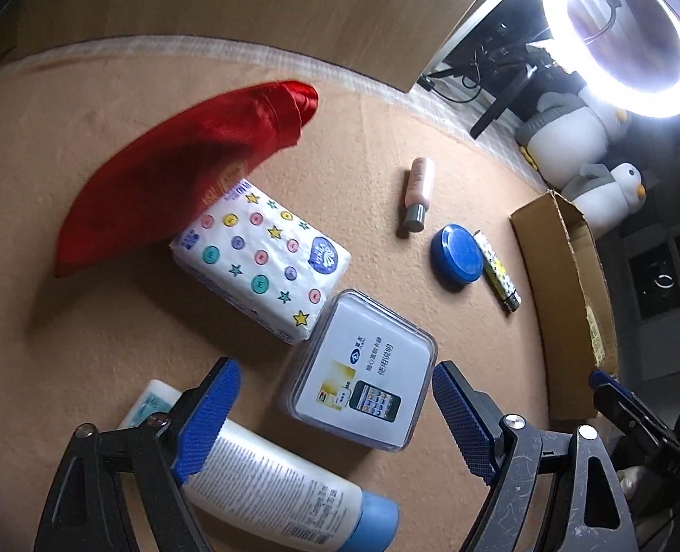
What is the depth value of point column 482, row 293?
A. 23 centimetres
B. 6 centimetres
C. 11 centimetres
A. 23 centimetres
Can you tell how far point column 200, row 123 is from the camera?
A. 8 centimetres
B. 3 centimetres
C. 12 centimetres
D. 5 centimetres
A. 8 centimetres
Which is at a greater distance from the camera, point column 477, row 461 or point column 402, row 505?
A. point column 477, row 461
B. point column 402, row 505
B. point column 402, row 505
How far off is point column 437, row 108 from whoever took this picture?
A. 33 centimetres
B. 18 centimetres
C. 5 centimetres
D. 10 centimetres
A. 33 centimetres
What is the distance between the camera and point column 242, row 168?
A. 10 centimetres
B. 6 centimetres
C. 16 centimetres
A. 10 centimetres
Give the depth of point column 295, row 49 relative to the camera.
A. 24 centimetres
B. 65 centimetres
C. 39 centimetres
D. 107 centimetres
A. 24 centimetres
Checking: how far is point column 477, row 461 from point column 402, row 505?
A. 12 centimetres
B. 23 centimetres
A. 12 centimetres
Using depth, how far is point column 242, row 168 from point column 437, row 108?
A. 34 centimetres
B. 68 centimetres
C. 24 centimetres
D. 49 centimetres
A. 34 centimetres
